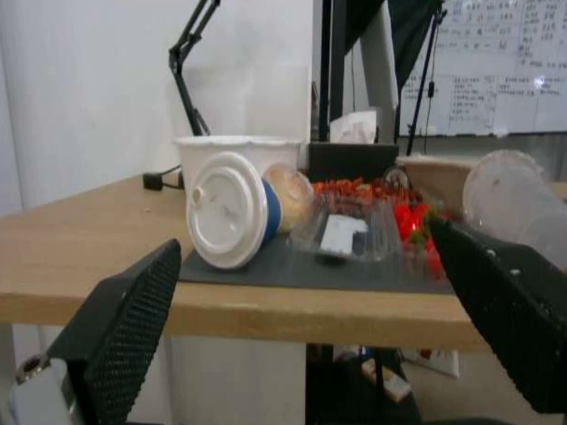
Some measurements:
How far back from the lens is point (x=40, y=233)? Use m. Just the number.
0.39

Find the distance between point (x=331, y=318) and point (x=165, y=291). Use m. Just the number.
0.16

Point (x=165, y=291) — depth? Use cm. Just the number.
10

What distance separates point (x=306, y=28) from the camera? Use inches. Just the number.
31

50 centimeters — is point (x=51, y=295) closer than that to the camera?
yes

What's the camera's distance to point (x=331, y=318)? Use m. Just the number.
0.23

